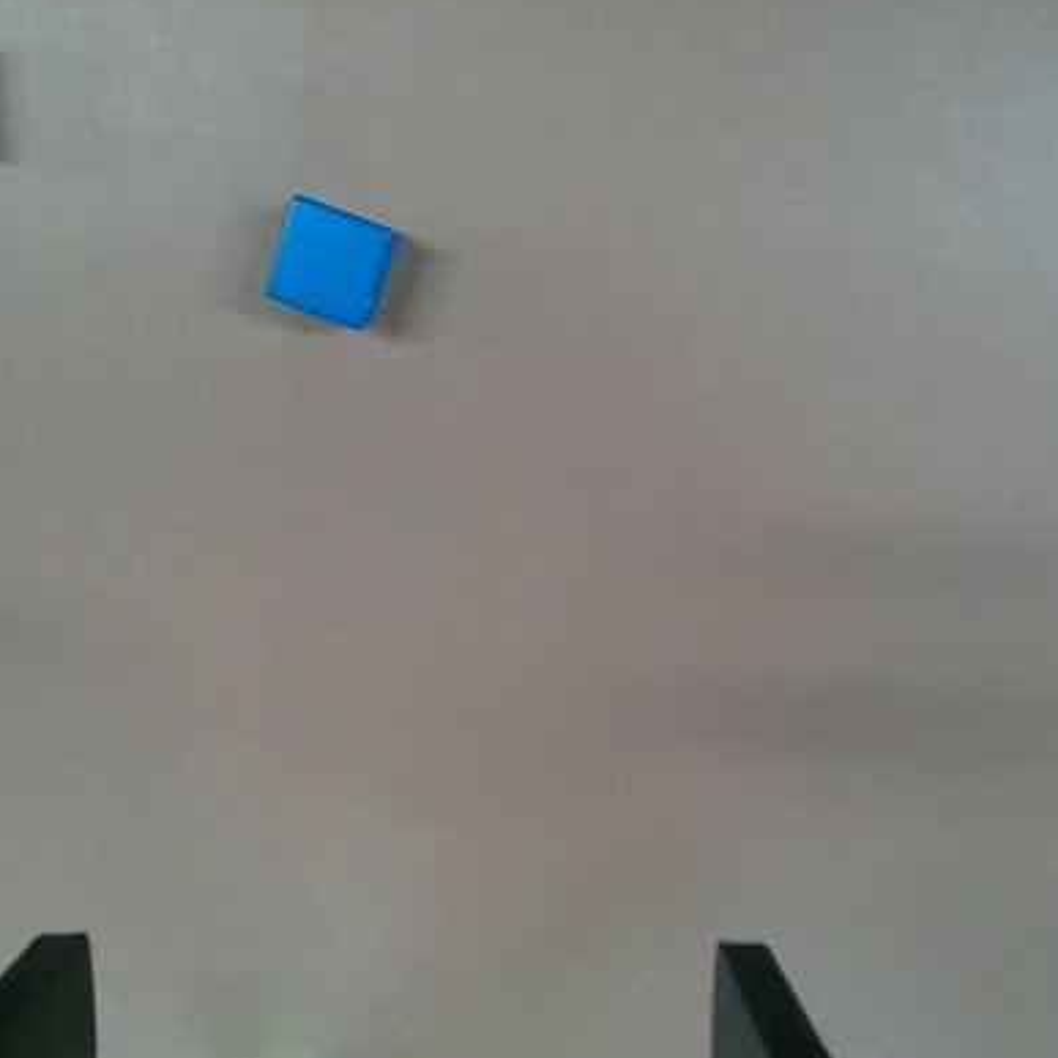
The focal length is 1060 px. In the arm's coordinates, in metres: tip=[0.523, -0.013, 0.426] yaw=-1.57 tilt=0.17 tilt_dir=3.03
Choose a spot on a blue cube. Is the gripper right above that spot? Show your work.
Blue cube: at (329, 263)
Where the gripper would land: (472, 471)
Gap right in the picture ≈ -0.065 m
Gap up in the picture ≈ 0.109 m
Picture right, in the arm's axes = (cos(yaw), sin(yaw)) = (cos(-1.57), sin(-1.57)) = (0.001, -1.000)
Picture up, in the arm's axes = (-sin(yaw), cos(yaw)) = (1.000, 0.001)
Move = gap right × picture right + gap up × picture up = -0.065 × (0.001, -1.000) + 0.109 × (1.000, 0.001) = (0.109, 0.065) m
Target = tip + move = (0.523, -0.013) + (0.109, 0.065) = (0.632, 0.052) m
Distance to move = √(0.109² + 0.065²) = 0.127 m
Lined up (within 0.02 m)? 0.127 ≥ 0.02, so no
